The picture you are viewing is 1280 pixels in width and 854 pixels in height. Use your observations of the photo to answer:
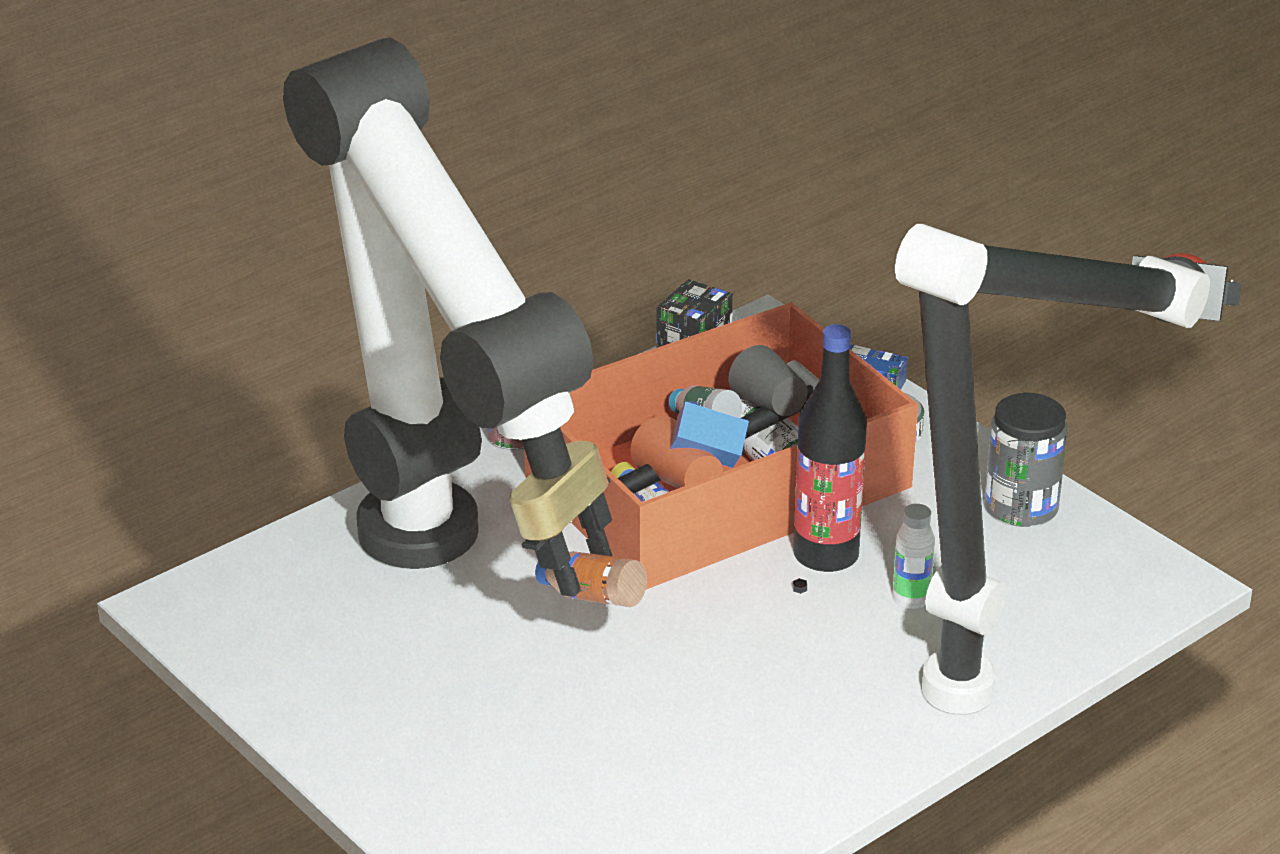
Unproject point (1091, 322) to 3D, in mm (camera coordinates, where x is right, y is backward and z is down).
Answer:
(781, -4739, -181)

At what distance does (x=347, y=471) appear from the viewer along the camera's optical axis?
14.360 ft

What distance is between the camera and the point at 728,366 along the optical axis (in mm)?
3352

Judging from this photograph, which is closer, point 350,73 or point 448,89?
point 350,73

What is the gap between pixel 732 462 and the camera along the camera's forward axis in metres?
3.134

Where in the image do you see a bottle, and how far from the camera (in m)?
(830, 464), 3.032 m

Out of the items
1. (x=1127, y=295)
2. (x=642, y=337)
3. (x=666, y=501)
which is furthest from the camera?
(x=642, y=337)

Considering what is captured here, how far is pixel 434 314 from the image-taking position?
4.758 metres

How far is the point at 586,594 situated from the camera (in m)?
2.889

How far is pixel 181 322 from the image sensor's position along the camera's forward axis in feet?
15.540

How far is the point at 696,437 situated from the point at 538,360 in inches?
16.20

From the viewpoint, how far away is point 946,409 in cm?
263.7

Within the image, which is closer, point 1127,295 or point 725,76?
point 1127,295

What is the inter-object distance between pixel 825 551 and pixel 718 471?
0.152 m

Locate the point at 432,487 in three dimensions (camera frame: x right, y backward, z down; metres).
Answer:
(-0.234, -3.097, 0.068)

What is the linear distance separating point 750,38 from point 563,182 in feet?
2.287

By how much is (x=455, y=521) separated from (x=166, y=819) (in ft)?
2.746

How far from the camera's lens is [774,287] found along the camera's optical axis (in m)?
4.831
